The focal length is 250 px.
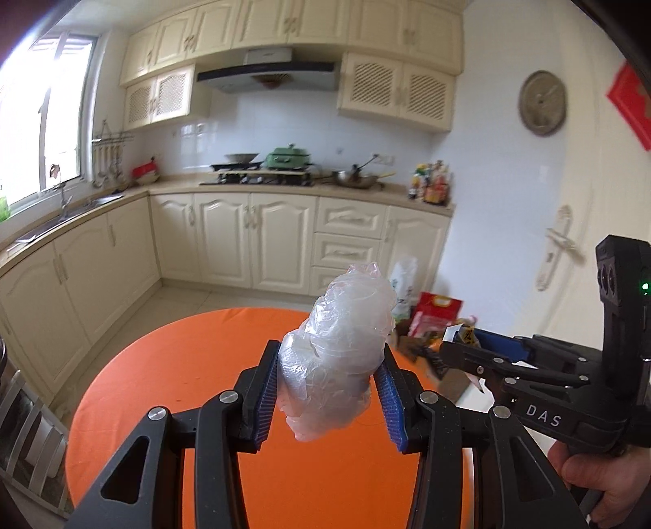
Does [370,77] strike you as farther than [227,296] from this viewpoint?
No

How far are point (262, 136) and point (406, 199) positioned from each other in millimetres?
1189

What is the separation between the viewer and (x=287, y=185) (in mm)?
1401

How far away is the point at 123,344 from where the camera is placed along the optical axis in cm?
120.4

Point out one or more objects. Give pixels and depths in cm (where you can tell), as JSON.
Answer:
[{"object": "round orange table", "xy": [163, 387], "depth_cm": 27.7}, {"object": "crumpled clear plastic bag", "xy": [342, 350]}]

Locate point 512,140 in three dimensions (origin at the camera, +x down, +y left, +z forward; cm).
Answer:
(-62.0, -79.2, 76.0)

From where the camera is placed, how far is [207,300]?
5.647ft

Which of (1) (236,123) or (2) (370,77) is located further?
(1) (236,123)

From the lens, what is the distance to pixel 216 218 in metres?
1.512

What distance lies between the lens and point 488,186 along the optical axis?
3.273ft

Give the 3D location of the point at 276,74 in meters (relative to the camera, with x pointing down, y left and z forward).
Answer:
(-1.323, 0.314, 1.205)

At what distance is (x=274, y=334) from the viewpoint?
0.407m

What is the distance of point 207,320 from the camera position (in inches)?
16.45

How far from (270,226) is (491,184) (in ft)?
4.068

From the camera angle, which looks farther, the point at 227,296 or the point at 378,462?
the point at 227,296

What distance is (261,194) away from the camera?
1.419 m

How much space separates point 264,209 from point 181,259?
2.502 ft

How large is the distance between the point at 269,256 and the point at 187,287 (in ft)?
2.461
